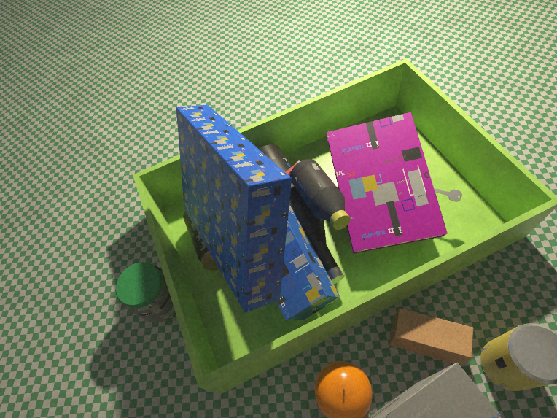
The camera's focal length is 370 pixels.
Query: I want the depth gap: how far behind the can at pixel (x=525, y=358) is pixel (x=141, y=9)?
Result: 73.1cm
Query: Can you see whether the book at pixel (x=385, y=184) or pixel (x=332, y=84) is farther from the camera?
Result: Pixel (x=332, y=84)
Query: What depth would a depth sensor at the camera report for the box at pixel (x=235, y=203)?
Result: 43.2cm
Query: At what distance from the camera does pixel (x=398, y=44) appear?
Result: 97.5cm
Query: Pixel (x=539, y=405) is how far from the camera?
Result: 53.8cm
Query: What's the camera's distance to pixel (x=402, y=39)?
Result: 98.3cm
